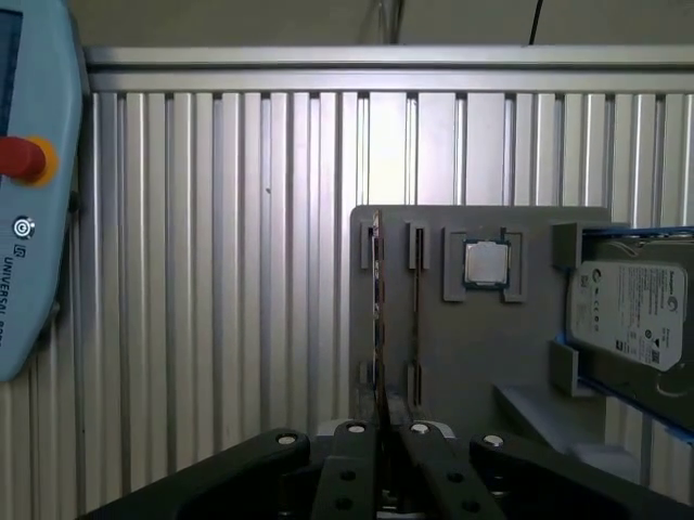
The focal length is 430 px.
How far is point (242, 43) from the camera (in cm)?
34.9
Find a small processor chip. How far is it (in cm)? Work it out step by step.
Location: (485, 263)
Edges: (486, 241), (486, 287)
Size in the image = 287 - 241 = 46 px
Physical size: about 3.6 cm
Depth = focal length * physical size / size in the image = 430 * 3.6 / 46 = 33.7 cm
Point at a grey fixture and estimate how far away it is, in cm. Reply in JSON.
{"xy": [477, 347], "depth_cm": 34.1}
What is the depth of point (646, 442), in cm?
34.9
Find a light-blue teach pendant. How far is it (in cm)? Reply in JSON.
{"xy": [27, 217], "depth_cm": 31.2}
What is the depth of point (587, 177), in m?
0.34
